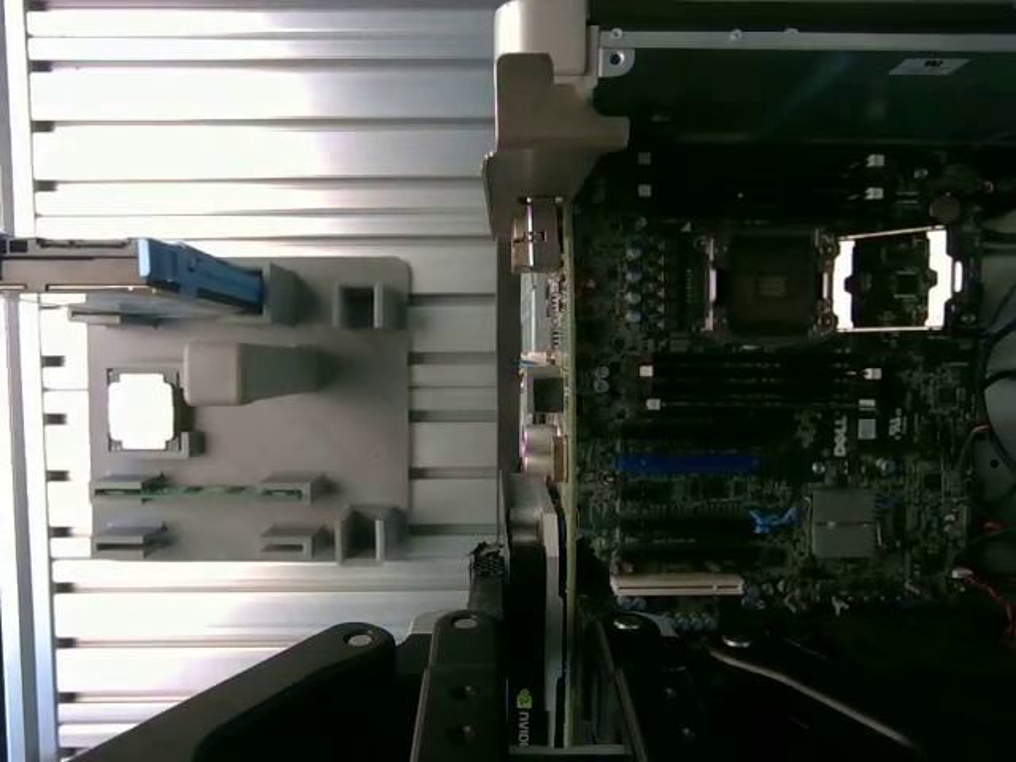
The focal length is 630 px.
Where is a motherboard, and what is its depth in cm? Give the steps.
Position in the image: (770, 313)
Edges: (755, 610), (775, 150)
Apparent size = √((775 - 755)² + (610 - 150)²) = 460 px
Real size ≈ 30.3 cm
Depth = focal length × real size / apparent size = 630 × 30.3 / 460 = 41.5 cm
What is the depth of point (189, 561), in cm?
42.9
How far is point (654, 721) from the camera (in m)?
0.077
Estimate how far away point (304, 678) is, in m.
0.087
